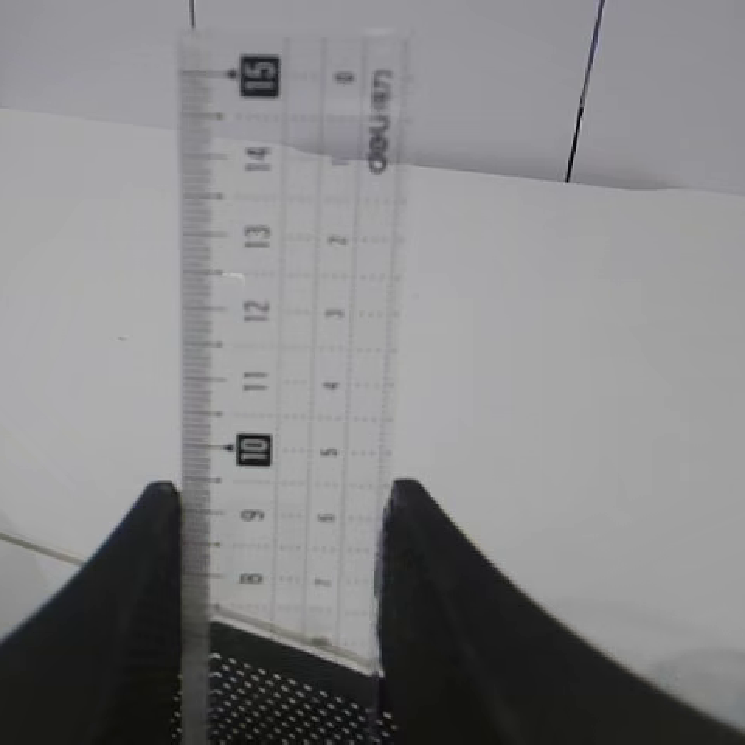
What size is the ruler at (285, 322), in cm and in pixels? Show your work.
Actual size ~ 8.8 cm
Endpoints: (278, 631), (293, 39)
Apparent size = sqrt((293 - 278)**2 + (631 - 39)**2) = 592 px
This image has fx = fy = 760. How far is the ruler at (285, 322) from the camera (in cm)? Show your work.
Distance = focal length * actual size / apparent size = 760 * 8.8 / 592 = 11.3 cm
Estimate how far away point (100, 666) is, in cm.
7.1
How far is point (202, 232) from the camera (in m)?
0.106
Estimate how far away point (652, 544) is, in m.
0.319
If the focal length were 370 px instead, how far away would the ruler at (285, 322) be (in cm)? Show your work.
Distance = focal length * actual size / apparent size = 370 * 8.8 / 592 = 5.5 cm
